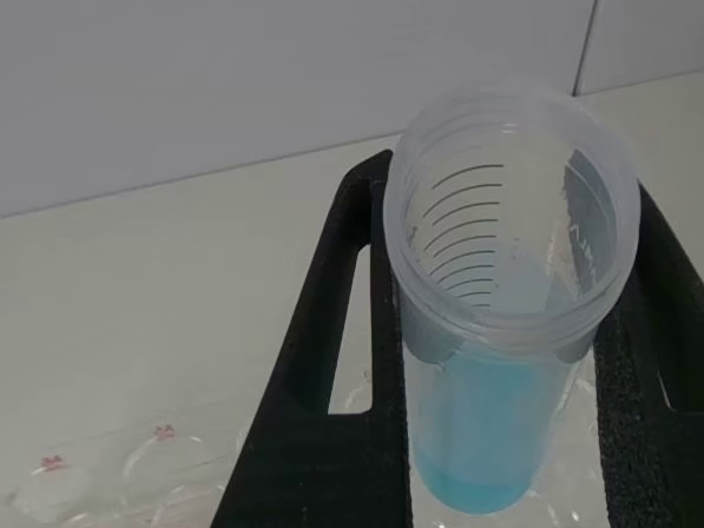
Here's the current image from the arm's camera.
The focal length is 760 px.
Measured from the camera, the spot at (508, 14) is 39 centimeters away.
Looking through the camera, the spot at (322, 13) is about 37 centimeters away.
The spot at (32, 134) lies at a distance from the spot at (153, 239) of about 8 centimeters.
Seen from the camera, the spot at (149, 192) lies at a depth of 43 centimeters.
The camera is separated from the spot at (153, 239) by 42 centimeters.
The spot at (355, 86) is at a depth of 41 centimeters.
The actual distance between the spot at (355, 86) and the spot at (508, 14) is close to 9 centimeters.
